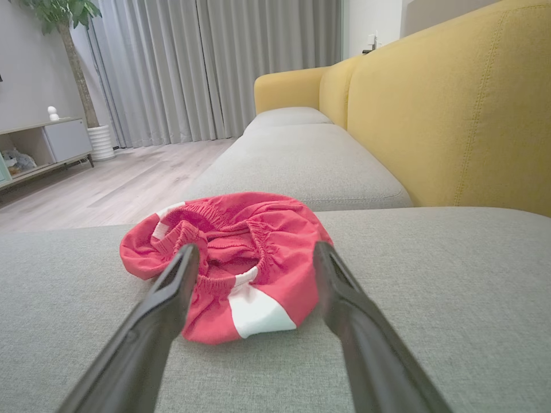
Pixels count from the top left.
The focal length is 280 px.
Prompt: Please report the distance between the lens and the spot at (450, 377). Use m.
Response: Maybe 0.189 metres.

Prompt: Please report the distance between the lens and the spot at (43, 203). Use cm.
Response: Maybe 182.8 centimetres.

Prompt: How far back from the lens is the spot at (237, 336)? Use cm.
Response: The camera is 20.2 centimetres from the spot at (237, 336).

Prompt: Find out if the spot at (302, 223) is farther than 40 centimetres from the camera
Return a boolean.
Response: False

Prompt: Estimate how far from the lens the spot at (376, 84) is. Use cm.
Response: Close to 106.3 centimetres.

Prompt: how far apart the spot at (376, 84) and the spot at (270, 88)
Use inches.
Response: My estimate is 74.7 inches.

